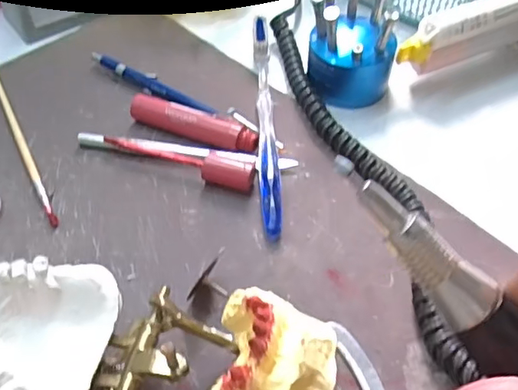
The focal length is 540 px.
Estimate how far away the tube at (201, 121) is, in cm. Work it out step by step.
Edges: (130, 105), (257, 144)
Real span across the view ≈ 8.5 cm
Span in the image = sqrt((257 - 130)^2 + (144 - 105)^2) = 133 px
Depth = focal length * real span / span in the image = 540 * 8.5 / 133 = 34.5 cm
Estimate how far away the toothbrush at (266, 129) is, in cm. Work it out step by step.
Edges: (255, 20), (274, 243)
Real span across the view ≈ 14.6 cm
Span in the image = sqrt((274 - 255)^2 + (243 - 20)^2) = 224 px
Depth = focal length * real span / span in the image = 540 * 14.6 / 224 = 35.2 cm
